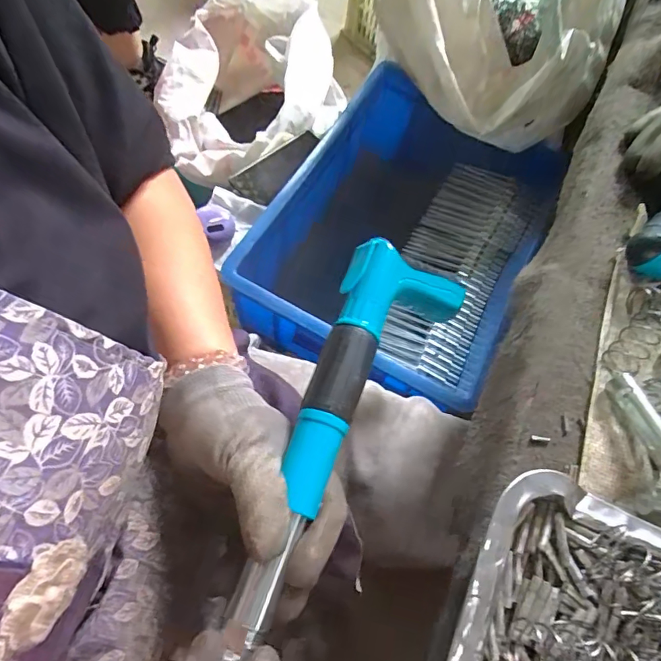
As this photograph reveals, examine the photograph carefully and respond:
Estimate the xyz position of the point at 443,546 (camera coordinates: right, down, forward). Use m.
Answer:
(0.093, 0.178, 0.373)

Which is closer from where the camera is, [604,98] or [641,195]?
[641,195]

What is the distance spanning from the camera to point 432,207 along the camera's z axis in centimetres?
66.3

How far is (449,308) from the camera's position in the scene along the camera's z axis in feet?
1.245

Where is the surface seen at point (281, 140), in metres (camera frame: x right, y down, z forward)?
(-0.074, -0.297, 0.754)

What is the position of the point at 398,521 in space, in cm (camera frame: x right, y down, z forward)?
(5.7, 15.7, 37.6)

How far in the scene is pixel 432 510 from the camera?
36.5cm

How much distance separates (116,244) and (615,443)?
313 mm

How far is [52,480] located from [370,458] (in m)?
0.237

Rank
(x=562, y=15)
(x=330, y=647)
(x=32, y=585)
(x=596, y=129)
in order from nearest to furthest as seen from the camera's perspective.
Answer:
1. (x=32, y=585)
2. (x=596, y=129)
3. (x=562, y=15)
4. (x=330, y=647)

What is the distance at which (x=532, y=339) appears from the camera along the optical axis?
318 mm

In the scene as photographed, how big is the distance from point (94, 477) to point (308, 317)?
300 mm

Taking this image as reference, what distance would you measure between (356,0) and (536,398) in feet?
3.612

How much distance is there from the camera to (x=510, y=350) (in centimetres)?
33.7

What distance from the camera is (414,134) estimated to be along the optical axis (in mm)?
663

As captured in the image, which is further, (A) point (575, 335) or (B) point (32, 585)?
(A) point (575, 335)

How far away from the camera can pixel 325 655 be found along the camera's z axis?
2.352 feet

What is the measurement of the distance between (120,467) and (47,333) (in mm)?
70

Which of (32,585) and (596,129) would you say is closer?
(32,585)

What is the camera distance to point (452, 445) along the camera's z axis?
38.7 cm

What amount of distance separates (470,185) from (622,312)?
38.4 centimetres

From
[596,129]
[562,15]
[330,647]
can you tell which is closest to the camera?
[596,129]

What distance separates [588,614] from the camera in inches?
9.10
